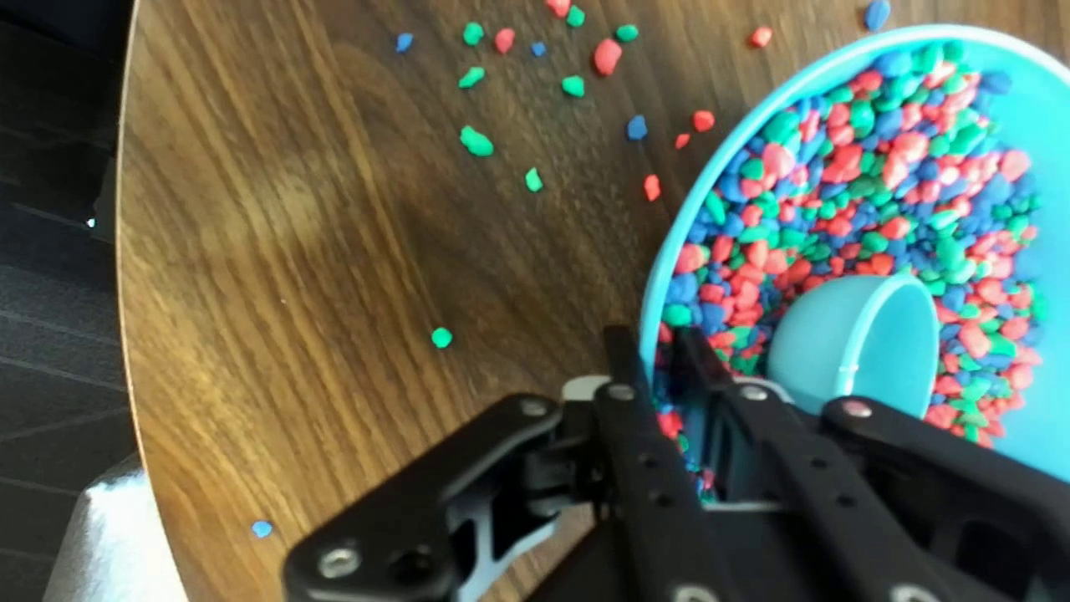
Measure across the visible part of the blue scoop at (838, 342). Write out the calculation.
Physical span: about 5.3 cm
Edge pixels: (773, 340), (936, 346)
Span in the image = sqrt((936 - 773)^2 + (346 - 340)^2) = 163 px
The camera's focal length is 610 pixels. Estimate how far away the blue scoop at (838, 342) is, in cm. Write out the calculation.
Distance = focal length * physical span / span in the image = 610 * 5.3 / 163 = 19.8 cm
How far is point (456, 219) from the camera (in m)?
0.199
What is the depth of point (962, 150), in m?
0.204
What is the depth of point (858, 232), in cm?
21.5
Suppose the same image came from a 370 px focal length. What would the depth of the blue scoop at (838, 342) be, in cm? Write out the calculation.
Distance = focal length * physical span / span in the image = 370 * 5.3 / 163 = 12.0 cm
